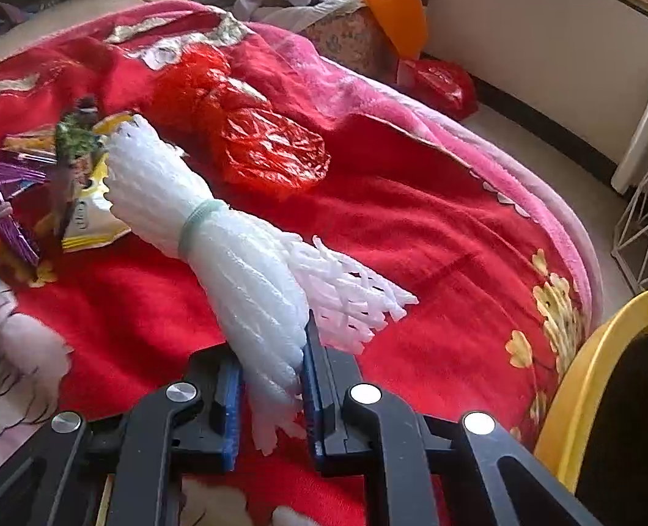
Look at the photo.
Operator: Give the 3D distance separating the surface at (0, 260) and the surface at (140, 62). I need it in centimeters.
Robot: 26.2 cm.
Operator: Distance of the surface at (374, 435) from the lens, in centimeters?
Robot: 7.1 cm.
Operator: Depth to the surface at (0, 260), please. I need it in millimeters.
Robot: 153 mm.
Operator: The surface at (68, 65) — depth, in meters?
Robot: 0.344 m.
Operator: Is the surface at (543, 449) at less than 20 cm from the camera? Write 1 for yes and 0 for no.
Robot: 1
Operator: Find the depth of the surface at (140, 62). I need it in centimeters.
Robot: 31.1 cm.
